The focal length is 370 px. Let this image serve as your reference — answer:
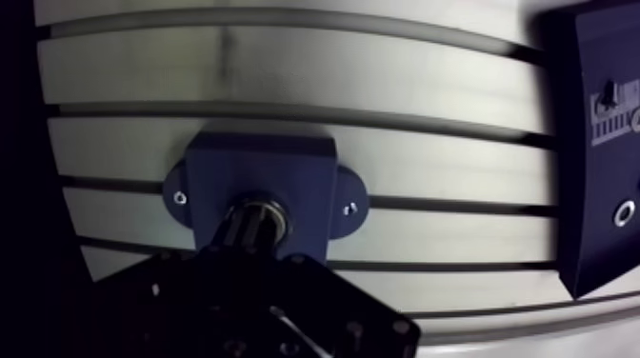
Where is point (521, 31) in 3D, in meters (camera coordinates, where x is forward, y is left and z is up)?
(0.162, -0.112, 0.086)

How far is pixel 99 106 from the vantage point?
18.9 cm

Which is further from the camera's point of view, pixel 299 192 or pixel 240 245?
pixel 299 192

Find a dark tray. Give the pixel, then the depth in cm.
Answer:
[595, 219], 21.5 cm

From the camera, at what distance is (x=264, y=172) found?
6.94 inches

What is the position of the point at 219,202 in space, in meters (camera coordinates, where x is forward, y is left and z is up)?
(0.183, 0.050, -0.007)

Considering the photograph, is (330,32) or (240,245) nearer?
(240,245)

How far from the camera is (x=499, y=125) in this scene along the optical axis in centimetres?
18.9

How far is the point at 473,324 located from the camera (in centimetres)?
27.3

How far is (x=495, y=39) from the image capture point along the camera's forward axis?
0.173m

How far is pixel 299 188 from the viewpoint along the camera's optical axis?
0.180m

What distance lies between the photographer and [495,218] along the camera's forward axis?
22.0cm

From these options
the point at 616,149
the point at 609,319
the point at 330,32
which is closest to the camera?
the point at 330,32

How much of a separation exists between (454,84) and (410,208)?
0.262 feet

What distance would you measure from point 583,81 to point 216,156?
0.627 ft

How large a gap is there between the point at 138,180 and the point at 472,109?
0.199 m

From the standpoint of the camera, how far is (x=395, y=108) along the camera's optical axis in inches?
7.29

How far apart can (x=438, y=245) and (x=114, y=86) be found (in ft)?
0.726
